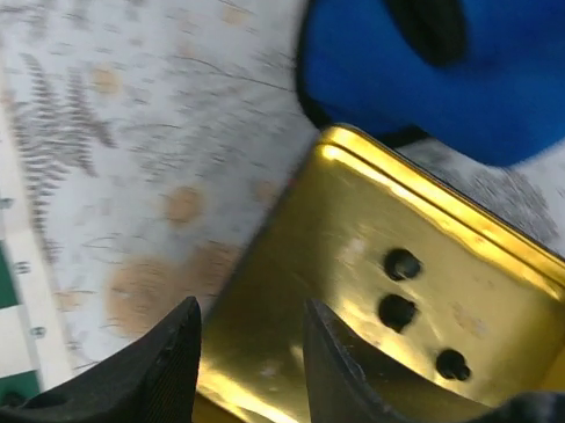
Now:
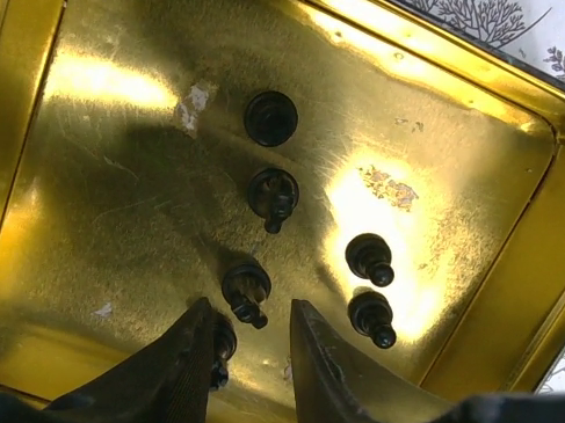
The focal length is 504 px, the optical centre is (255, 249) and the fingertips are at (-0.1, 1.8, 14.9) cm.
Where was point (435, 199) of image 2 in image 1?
[497, 333]
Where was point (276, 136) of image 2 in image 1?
[402, 275]
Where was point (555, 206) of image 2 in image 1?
out of view
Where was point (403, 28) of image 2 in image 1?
[484, 223]
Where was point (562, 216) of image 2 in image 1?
out of view
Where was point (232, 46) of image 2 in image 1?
[382, 220]
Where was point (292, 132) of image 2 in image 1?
[412, 275]
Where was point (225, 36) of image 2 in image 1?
[379, 214]
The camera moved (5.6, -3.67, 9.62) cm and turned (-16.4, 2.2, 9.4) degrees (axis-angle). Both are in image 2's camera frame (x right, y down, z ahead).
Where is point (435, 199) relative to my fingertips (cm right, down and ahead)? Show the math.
Same point in image 1: (497, 333)
Lens distortion: small
Without the rotation = (497, 333) rotated by (16.4, -2.2, -9.4) degrees = (473, 149)
Shift in y = 149 - 199 = -50 px
Pixels from centre = 149 - 249 = -100 px
Depth = (focal length · move down - pixels from centre · move ahead) / shift = (504 · (-3.67) - (-100) · 9.62) / (-50) = (-1849.68 - (-962)) / (-50) = -887.68 / (-50) = 17.8 cm
Right of the camera = (x - centre x) · depth / focal length = (435 - 255) · 17.8 / 504 = 6.4 cm
Down from the camera = (y - centre y) · depth / focal length = (199 - 249) · 17.8 / 504 = -1.8 cm
From the fingertips = (right, down, depth) - fingertips = (6.4, -1.8, 17.8) - (-0.1, 1.8, 14.9) = (6.5, -3.6, 2.9) cm
If I closed now, would that point be between the fingertips? no
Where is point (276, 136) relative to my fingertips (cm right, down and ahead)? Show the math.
Same point in image 1: (402, 275)
Lens distortion: small
Without the rotation = (402, 275) rotated by (16.4, -2.2, -9.4) degrees = (376, 106)
Shift in x = 376 - 276 = 100 px
Pixels from centre = 376 - 255 = 121 px
Depth = (focal length · move right - pixels from centre · move ahead) / shift = (504 · 5.6 - 121 · 9.62) / 100 = (2822.4 - 1164.02) / 100 = 1658.38 / 100 = 16.6 cm
Right of the camera = (x - centre x) · depth / focal length = (276 - 255) · 16.6 / 504 = 0.7 cm
Down from the camera = (y - centre y) · depth / focal length = (136 - 249) · 16.6 / 504 = -3.7 cm
From the fingertips = (right, down, depth) - fingertips = (0.7, -3.7, 16.6) - (-0.1, 1.8, 14.9) = (0.8, -5.5, 1.7) cm
If I closed now, would that point be between the fingertips? no
